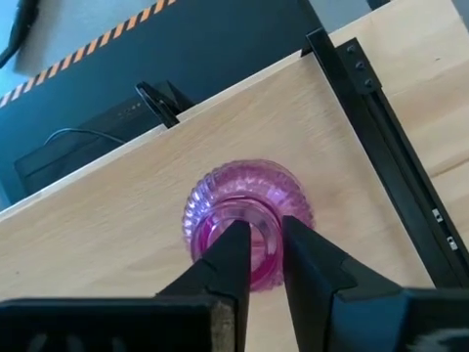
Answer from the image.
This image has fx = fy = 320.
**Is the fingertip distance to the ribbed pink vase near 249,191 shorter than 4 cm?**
yes

